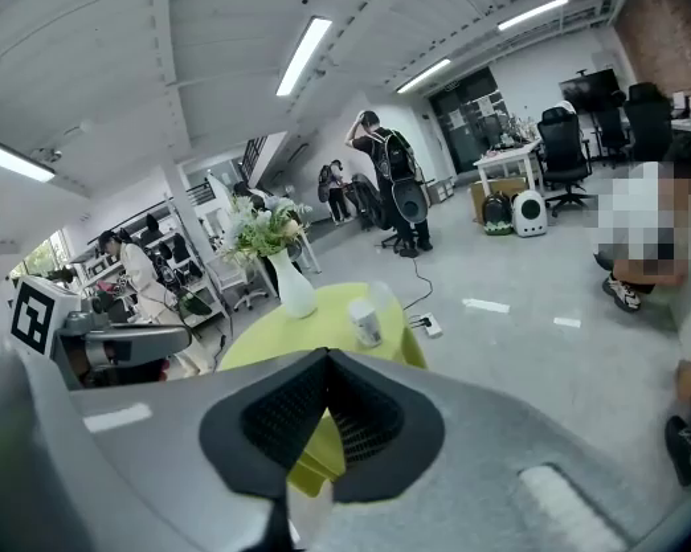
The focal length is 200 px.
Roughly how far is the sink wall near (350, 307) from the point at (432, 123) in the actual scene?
Not in view

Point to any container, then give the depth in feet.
(363, 323), 1.1 ft

